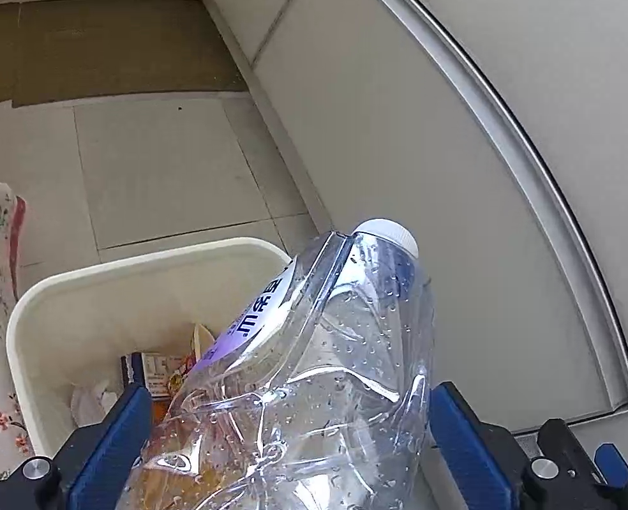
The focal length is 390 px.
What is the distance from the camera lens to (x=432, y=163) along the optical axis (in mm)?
444

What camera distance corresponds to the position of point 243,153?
2.315 feet

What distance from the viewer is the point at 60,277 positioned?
0.213 metres

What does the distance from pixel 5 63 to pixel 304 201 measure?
2.189ft

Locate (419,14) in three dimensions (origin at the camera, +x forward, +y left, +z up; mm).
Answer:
(398, -129, 290)

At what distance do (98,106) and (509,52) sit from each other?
63.6 centimetres

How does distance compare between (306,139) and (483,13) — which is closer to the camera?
(483,13)

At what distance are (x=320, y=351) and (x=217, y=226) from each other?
513 millimetres

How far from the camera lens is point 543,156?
1.099 ft

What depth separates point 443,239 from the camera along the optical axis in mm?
452

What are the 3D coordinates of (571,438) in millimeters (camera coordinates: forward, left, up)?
(146, -127, -85)

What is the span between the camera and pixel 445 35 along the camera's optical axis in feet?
1.257

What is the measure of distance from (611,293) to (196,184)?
23.48 inches

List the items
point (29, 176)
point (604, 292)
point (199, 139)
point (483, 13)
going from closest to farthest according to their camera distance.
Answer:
1. point (604, 292)
2. point (483, 13)
3. point (29, 176)
4. point (199, 139)

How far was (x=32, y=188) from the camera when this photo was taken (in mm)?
470

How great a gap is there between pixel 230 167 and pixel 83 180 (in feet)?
0.844

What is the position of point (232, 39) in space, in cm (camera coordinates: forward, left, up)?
(79.1, 17.8, 49.5)

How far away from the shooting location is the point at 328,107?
56.1cm

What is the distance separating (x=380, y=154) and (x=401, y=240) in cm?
37.3

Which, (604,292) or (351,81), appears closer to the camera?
(604,292)

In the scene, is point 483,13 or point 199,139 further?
point 199,139

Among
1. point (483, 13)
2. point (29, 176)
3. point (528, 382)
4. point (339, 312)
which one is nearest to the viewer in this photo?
point (339, 312)

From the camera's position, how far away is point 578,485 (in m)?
0.061
